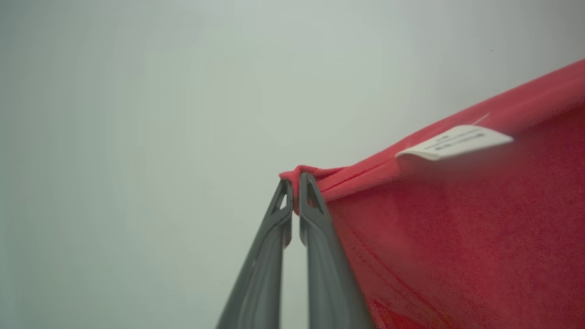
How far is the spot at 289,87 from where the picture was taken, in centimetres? 50.0 centimetres
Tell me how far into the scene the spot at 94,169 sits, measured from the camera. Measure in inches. 15.3 inches
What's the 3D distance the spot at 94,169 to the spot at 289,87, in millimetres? 419 millimetres
